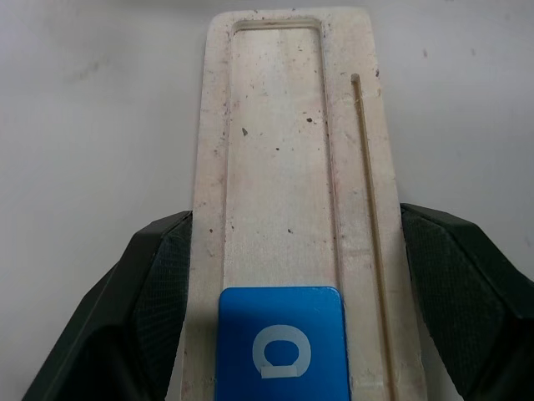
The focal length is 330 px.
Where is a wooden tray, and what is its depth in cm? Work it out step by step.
Pixel: (297, 204)
Opposite edges: (194, 204), (397, 204)
Span in pixels = 397 - 194 = 203 px
Real span ≈ 6.1 cm
Depth = focal length · real span / span in pixels = 330 · 6.1 / 203 = 9.9 cm
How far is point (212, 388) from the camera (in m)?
0.08
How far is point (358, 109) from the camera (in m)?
0.11
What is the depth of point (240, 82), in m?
0.12
